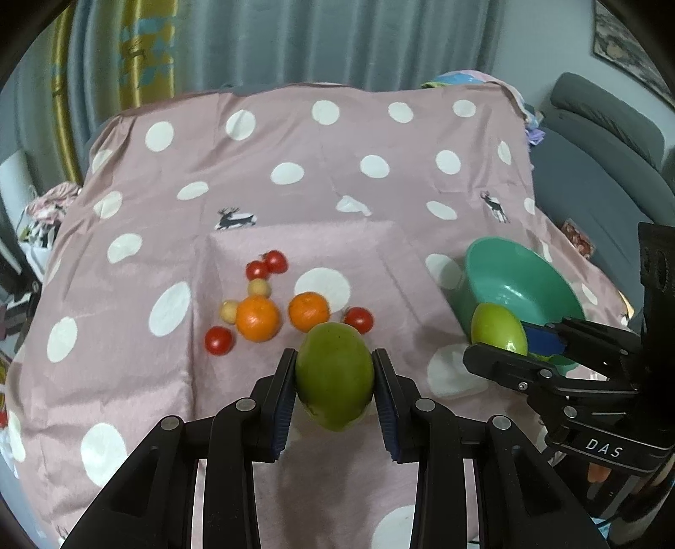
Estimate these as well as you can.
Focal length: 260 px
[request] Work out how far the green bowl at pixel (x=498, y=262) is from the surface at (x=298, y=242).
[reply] approx. 11.4 inches
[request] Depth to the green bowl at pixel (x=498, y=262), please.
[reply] approx. 12.8 inches
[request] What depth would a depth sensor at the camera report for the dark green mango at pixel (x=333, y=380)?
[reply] approx. 3.6 inches
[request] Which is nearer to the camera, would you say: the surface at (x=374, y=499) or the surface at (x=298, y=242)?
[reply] the surface at (x=374, y=499)
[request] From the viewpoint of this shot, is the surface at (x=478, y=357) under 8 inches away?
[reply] yes
